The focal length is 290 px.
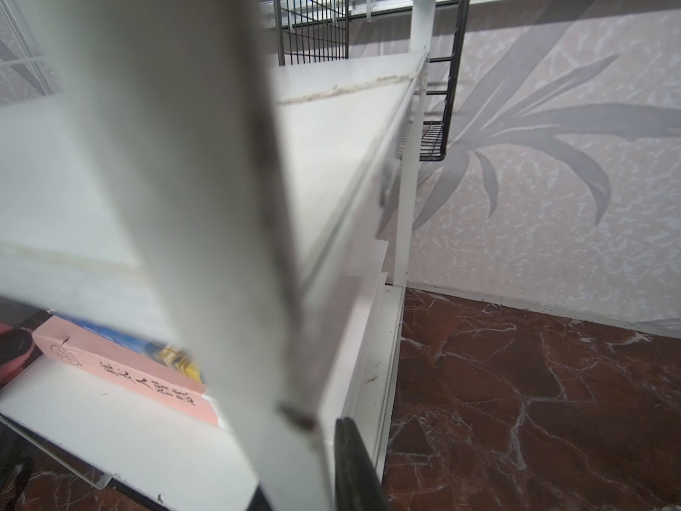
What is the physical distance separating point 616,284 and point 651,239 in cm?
7.5

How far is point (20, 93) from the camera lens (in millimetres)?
512

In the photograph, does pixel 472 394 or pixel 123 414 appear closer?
pixel 123 414

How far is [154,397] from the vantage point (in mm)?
180

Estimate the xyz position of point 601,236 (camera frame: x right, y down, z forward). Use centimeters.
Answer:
(35.8, -2.5, 42.7)

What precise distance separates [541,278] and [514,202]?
0.443 feet

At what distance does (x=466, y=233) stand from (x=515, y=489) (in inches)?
12.34

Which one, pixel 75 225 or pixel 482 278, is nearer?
pixel 75 225

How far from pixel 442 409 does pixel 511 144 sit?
13.00 inches

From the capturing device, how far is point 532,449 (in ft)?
1.08

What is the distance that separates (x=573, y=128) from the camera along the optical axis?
37.2 cm

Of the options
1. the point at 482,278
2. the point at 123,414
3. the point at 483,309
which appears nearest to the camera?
the point at 123,414

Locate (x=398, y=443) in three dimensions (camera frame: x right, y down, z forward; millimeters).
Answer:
(65, 200, 333)

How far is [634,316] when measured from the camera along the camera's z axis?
469mm

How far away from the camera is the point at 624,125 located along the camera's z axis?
35.6cm

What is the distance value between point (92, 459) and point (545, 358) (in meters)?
0.49

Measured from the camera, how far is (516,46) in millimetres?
347

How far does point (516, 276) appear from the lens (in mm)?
498

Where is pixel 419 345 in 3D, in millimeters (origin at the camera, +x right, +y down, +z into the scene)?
(114, 123, 429)

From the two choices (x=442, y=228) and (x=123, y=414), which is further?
(x=442, y=228)

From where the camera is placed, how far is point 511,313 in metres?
0.47

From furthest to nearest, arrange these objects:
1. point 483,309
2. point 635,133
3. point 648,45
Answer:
point 483,309, point 635,133, point 648,45

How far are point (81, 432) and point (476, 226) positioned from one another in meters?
0.51
